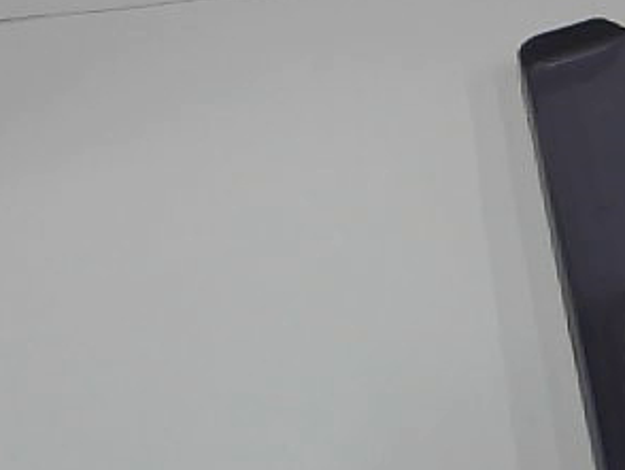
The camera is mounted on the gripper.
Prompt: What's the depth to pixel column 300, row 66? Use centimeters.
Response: 62.9 centimeters.

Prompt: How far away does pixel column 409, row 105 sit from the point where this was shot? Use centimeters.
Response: 58.9 centimeters.

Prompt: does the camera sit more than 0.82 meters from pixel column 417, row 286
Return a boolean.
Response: False

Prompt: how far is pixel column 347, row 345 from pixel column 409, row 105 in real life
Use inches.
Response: 6.9 inches.

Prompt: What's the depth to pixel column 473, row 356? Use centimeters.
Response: 45.5 centimeters.

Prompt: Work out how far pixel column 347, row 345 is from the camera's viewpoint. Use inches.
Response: 18.5 inches.

